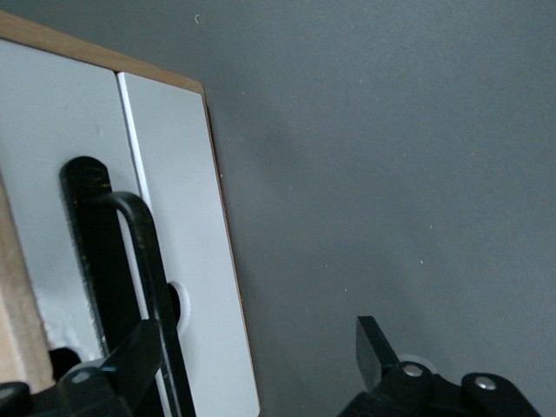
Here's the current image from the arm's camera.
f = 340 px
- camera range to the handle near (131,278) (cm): 20
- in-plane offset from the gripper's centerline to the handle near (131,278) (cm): left: 8 and up: 2
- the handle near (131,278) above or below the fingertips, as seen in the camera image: above
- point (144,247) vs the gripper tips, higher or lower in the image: higher
